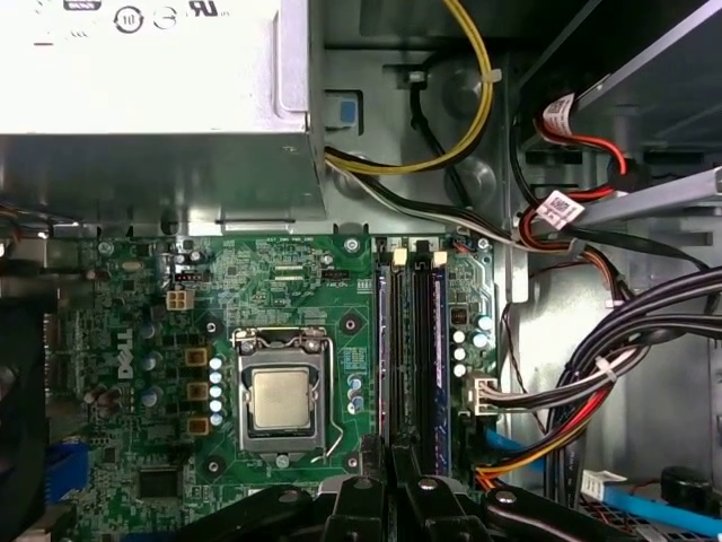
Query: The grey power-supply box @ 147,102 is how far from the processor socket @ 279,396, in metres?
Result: 0.170 m
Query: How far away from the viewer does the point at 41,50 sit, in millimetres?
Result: 101 mm
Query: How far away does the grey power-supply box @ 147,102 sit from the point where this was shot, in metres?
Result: 0.102 m
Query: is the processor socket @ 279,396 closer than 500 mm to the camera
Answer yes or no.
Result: yes
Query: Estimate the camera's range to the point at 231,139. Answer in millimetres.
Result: 108 mm
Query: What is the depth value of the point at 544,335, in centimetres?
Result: 26.6 cm
